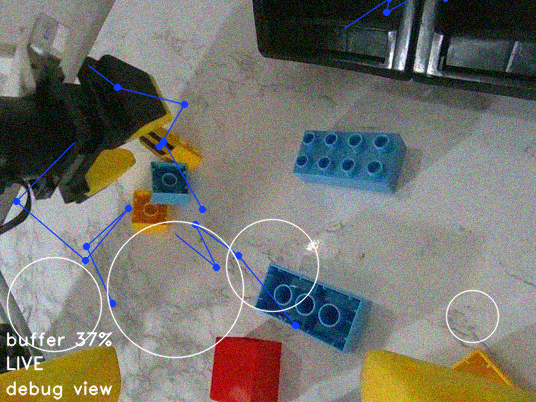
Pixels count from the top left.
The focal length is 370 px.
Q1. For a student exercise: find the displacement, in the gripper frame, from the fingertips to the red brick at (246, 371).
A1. Right 0.3 cm, down 9.8 cm, forward 9.2 cm.

